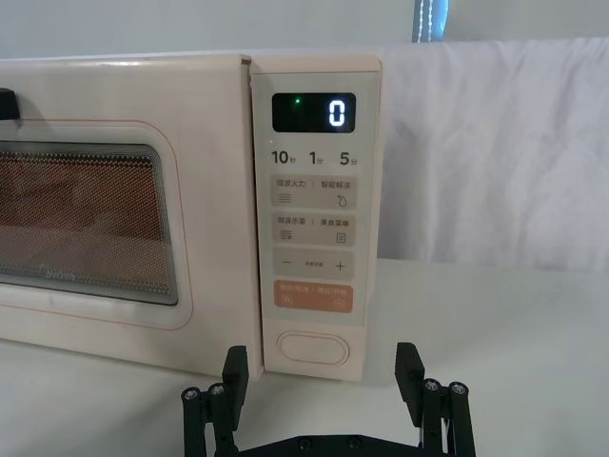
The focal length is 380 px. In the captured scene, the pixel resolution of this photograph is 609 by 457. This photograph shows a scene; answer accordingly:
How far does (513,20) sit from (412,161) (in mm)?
381

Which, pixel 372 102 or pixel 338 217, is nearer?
pixel 372 102

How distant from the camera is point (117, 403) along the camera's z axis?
11.56 inches

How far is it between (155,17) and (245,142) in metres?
0.776

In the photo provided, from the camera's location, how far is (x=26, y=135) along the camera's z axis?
10.68 inches

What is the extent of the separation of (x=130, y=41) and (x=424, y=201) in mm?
757

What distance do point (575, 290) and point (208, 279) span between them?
448 mm

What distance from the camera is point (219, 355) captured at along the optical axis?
1.037 feet

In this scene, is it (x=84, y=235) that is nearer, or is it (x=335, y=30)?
(x=84, y=235)

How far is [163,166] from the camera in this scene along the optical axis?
0.863 ft

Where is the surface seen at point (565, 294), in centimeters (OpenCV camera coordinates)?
(32.1, 7.8, 45.5)

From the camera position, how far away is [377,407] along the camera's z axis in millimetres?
293

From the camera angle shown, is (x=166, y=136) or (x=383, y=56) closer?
(x=166, y=136)

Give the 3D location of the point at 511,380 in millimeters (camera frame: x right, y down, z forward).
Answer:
(179, 129, 320)

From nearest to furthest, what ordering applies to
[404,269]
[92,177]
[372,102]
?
[372,102] < [92,177] < [404,269]

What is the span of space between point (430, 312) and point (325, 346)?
7.03 inches

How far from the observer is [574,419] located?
0.929 feet

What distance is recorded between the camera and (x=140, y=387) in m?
0.310

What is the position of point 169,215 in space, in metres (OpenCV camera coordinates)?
(-0.099, -0.011, 0.276)

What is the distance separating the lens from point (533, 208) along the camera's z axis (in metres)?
0.572

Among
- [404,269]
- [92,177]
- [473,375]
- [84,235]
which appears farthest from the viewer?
[404,269]

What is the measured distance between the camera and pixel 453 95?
54.6 cm

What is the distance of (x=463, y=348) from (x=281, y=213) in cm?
23.4
